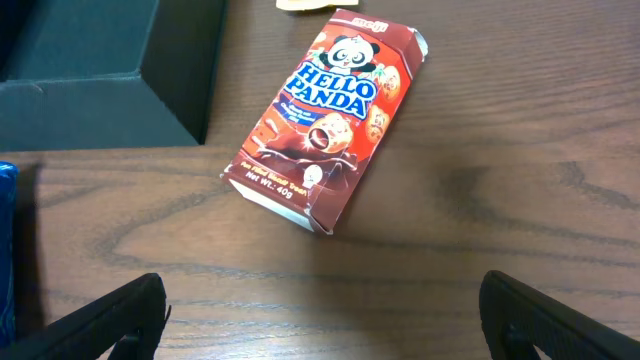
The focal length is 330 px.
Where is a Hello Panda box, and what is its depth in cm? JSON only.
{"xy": [294, 170], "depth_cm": 17.7}
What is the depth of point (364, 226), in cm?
20.6
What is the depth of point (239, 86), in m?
0.26
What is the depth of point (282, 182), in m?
0.17
